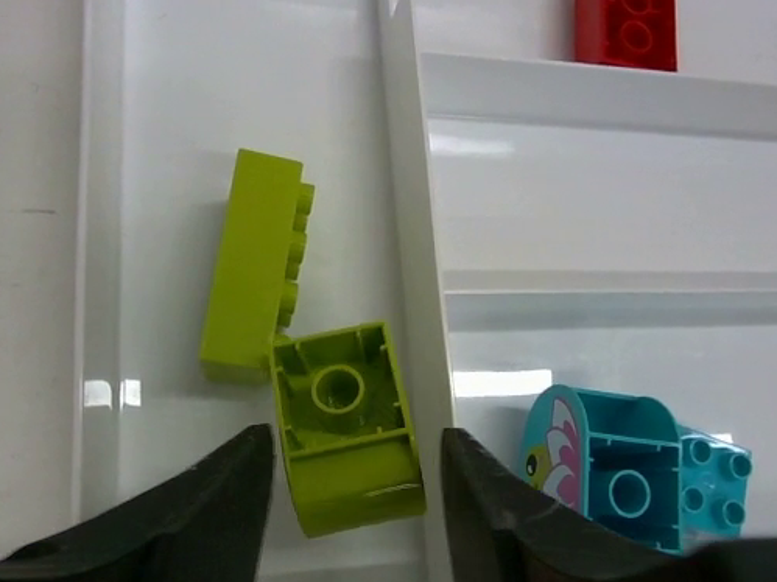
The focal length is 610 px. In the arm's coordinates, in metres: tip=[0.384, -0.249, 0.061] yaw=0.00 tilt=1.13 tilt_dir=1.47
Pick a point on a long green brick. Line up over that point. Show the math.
Long green brick: at (253, 279)
Going straight down, the gripper lands at: (363, 440)
Gap right in the image: about -0.029 m
Gap up in the image: about 0.045 m
Image right, in the arm's axes = (cos(yaw), sin(yaw)) = (cos(0.00), sin(0.00)) = (1.000, 0.000)
Image up, in the arm's axes = (-sin(yaw), cos(yaw)) = (0.000, 1.000)
Move = gap right * image right + gap up * image up = -0.029 * (1.000, 0.000) + 0.045 * (0.000, 1.000) = (-0.029, 0.045) m
Target = tip + move = (0.384, -0.249) + (-0.029, 0.045) = (0.355, -0.204) m
Length of the move = sqrt((-0.029)^2 + 0.045^2) = 0.054 m
Lined up before moving (within 0.02 m)? 0.054 >= 0.02, so no
